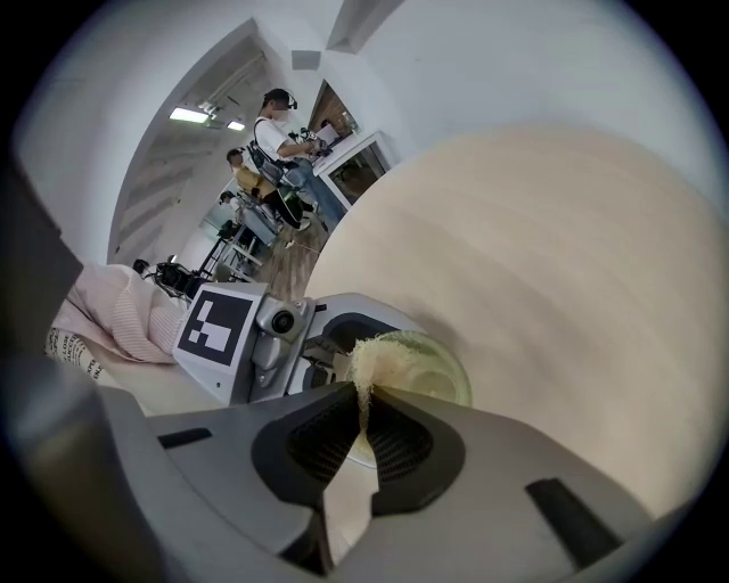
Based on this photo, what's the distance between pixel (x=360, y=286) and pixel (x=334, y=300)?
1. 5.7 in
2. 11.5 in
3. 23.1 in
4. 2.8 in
1
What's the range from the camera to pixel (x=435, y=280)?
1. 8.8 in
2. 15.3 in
1
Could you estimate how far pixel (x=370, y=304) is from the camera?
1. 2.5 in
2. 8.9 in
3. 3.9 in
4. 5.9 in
4
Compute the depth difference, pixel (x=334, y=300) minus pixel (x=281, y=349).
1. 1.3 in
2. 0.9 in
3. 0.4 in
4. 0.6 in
1
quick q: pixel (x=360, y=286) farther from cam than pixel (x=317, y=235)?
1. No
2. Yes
1
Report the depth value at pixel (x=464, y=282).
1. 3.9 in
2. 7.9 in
2
